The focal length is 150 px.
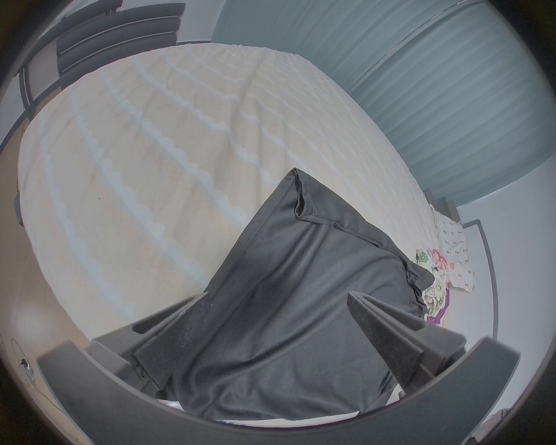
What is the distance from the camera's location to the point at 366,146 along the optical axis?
0.486m

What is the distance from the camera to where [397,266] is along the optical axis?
12.57 inches

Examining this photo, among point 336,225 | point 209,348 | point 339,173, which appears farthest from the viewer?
point 339,173

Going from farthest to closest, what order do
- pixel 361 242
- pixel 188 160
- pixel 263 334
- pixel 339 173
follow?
pixel 339 173 → pixel 361 242 → pixel 188 160 → pixel 263 334

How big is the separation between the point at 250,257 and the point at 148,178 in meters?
0.146

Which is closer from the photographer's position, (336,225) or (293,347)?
(293,347)

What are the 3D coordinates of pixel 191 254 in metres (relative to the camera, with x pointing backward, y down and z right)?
(-0.136, 0.032, -0.086)

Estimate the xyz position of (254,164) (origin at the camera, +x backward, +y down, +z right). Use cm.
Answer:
(-20.5, -8.2, -3.2)

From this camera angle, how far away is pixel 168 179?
0.471ft

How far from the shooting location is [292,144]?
0.859 feet

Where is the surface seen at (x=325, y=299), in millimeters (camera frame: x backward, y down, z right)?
(-188, 106, 66)

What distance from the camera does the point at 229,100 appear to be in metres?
0.221

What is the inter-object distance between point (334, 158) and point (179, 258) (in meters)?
0.346

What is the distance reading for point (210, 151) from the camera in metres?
0.177

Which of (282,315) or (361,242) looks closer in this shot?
(282,315)

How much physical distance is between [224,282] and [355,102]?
120.0 cm

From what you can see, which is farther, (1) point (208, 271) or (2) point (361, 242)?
(2) point (361, 242)

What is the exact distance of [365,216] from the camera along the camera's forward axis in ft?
1.009

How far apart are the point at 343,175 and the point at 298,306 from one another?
284 millimetres

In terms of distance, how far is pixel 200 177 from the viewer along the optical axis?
16.2 centimetres

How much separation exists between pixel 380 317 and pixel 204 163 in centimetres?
21.6

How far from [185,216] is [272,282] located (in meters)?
0.117

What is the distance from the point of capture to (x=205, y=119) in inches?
7.48
